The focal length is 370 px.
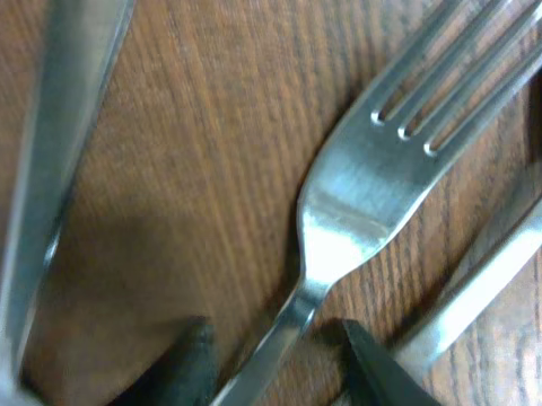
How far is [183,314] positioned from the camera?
9.8 cm

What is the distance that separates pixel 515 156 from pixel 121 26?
3.67 inches

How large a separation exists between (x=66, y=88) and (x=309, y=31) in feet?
0.182

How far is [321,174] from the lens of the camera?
0.085 m

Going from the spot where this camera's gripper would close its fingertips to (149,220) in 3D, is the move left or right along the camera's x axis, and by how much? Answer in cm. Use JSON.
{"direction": "left", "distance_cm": 3.1}

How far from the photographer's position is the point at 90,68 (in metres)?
0.080

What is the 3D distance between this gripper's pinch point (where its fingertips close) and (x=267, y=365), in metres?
0.012

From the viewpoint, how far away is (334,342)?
0.100 meters

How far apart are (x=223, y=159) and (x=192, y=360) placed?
0.143 ft

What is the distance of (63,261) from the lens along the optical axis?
9.4 centimetres

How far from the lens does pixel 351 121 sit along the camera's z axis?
3.21 inches

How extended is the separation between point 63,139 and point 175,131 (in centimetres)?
2.6

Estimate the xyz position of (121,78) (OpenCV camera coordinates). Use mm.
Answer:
(-33, -28, 81)

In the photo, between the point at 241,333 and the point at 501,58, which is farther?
the point at 241,333

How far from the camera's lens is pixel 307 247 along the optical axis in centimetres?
8.8

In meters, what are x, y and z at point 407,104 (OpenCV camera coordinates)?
(0.030, -0.022, 0.081)

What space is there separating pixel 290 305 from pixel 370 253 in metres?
0.025

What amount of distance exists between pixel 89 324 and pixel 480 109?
0.112 metres

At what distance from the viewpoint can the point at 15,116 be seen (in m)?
0.084

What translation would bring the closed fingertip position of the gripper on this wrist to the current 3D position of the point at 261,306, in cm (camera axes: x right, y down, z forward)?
(-0.3, -0.7, 0.2)

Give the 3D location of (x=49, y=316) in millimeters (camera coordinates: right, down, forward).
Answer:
(-60, 31, 99)

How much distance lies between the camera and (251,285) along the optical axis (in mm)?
95
